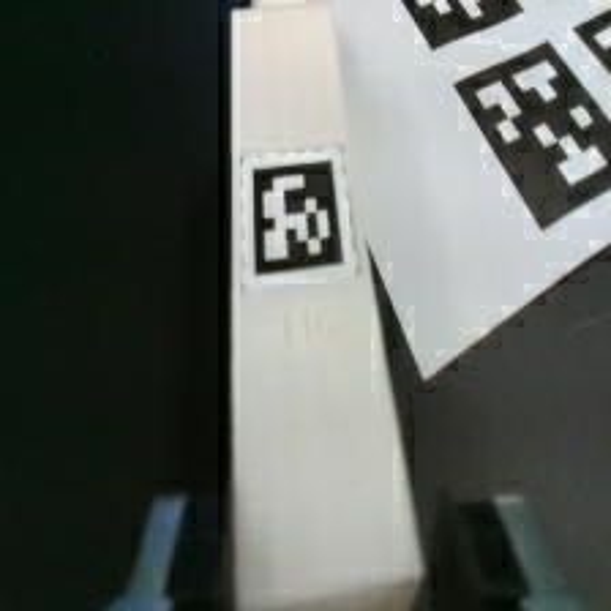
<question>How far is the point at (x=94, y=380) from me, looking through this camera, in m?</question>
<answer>0.12m</answer>
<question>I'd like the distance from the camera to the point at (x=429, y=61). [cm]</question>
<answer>18cm</answer>
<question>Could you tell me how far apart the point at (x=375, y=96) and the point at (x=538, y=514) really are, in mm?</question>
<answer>101mm</answer>
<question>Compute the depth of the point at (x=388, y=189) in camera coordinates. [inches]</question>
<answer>6in</answer>
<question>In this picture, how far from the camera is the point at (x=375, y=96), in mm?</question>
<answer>167mm</answer>
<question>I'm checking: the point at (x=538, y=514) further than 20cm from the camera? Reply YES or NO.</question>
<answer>NO</answer>
